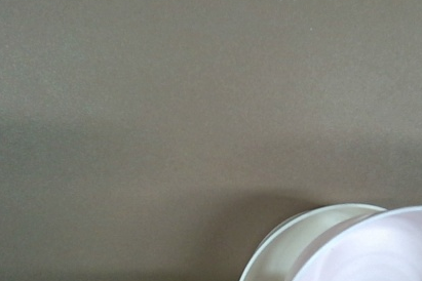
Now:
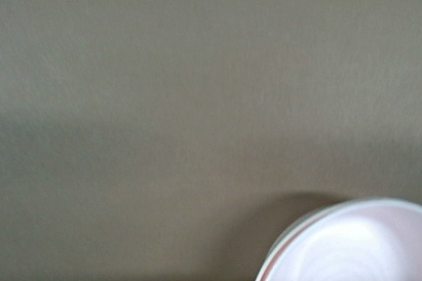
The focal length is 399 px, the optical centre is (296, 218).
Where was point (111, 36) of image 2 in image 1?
[104, 53]
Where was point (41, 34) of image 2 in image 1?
[38, 51]
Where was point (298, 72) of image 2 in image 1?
[280, 85]
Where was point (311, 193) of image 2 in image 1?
[295, 198]
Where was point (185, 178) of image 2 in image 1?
[175, 186]
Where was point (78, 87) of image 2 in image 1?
[73, 101]
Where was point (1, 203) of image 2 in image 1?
[0, 210]
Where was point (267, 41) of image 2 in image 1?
[251, 56]
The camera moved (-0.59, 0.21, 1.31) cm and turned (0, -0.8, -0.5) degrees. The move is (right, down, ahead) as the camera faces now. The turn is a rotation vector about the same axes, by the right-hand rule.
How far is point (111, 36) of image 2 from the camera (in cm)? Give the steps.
Match in image 1: (104, 53)
Lens distortion: small
With the camera's turn undone = (104, 53) rotated by (0, 0.8, 0.5) degrees = (112, 52)
Disparity in y = 52 − 36 = 16 px
Pixels from centre = 52 − 218 = -166 px
Depth = (focal length × move down − pixels from centre × move ahead) / disparity = (399 × 0.21 − (-166) × 1.31) / 16 = (83.79 − (-217.46)) / 16 = 301.25 / 16 = 18.8 cm
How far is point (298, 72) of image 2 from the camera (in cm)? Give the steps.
Match in image 1: (280, 85)
Lens distortion: small
With the camera's turn undone = (280, 85) rotated by (0, 0.8, 0.5) degrees = (287, 85)
Disparity in y = 85 − 72 = 13 px
Pixels from centre = 85 − 218 = -133 px
Depth = (focal length × move down − pixels from centre × move ahead) / disparity = (399 × 0.21 − (-133) × 1.31) / 13 = (83.79 − (-174.23)) / 13 = 258.02 / 13 = 19.8 cm
